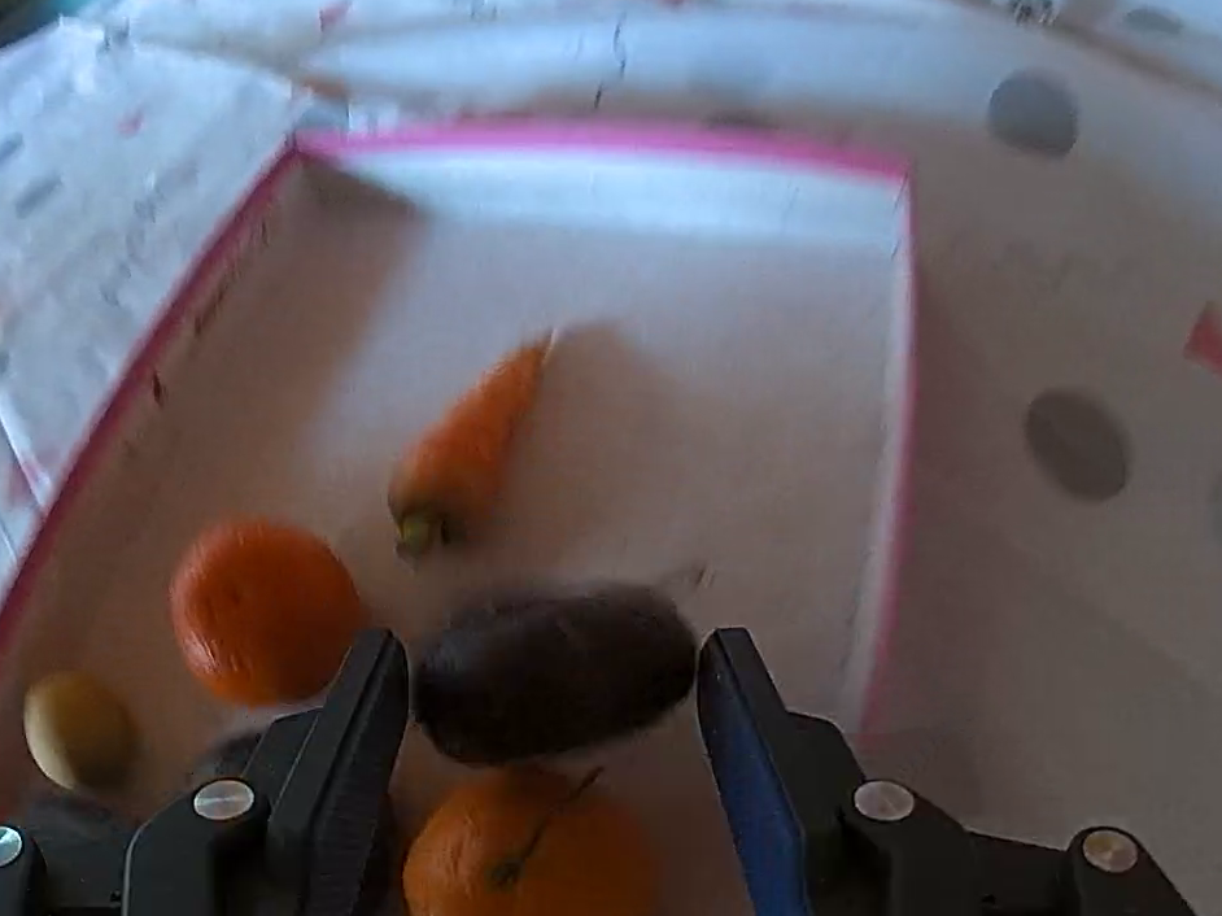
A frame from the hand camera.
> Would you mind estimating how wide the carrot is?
about 2.0 cm
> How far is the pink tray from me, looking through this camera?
about 14.9 cm
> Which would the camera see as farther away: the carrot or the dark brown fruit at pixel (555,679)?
the carrot
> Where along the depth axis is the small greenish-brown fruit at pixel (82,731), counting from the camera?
about 14.7 cm
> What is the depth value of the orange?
about 10.4 cm
